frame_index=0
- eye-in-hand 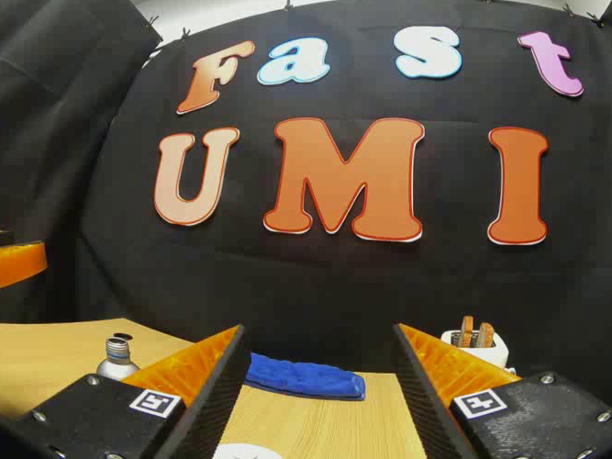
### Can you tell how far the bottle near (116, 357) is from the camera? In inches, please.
about 9.5 in

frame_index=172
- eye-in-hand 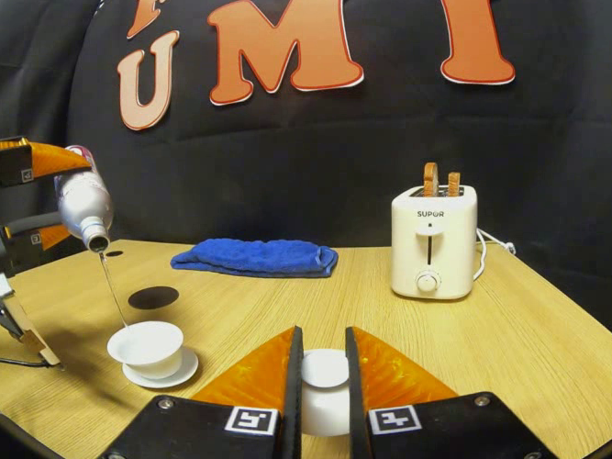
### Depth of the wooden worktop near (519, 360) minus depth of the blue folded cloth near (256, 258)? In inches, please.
about -14.9 in

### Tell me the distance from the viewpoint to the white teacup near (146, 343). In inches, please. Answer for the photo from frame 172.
about 9.9 in

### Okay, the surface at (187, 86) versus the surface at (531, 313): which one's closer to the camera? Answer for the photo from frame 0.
the surface at (531, 313)

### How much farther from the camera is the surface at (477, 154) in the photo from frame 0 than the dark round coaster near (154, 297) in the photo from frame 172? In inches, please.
3.5 in

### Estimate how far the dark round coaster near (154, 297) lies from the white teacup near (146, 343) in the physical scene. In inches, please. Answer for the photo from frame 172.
about 9.6 in

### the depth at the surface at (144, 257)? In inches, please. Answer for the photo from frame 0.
about 32.7 in

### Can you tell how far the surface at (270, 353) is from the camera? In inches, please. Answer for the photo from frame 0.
about 27.5 in

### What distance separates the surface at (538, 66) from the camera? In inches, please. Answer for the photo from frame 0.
about 19.7 in

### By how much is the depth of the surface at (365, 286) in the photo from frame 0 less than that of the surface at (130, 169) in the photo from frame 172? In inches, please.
6.1 in

